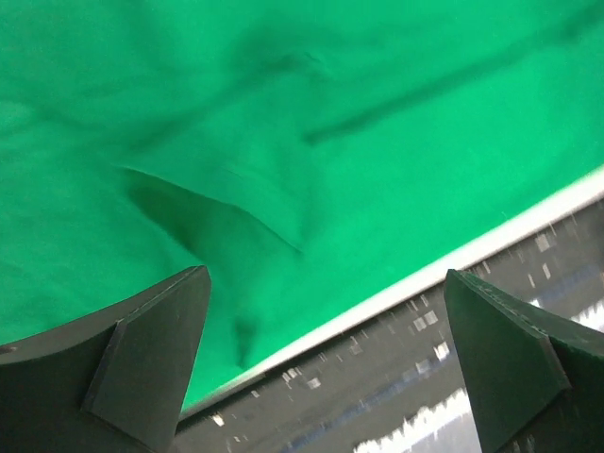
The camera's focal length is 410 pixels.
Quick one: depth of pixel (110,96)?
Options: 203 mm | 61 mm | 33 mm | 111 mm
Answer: 203 mm
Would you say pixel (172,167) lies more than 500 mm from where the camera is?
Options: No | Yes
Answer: No
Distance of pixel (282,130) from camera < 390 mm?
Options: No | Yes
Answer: Yes
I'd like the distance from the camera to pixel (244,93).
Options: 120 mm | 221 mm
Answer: 221 mm
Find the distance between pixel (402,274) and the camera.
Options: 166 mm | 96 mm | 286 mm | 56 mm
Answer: 286 mm
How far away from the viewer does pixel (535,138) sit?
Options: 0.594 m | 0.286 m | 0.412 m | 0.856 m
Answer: 0.286 m
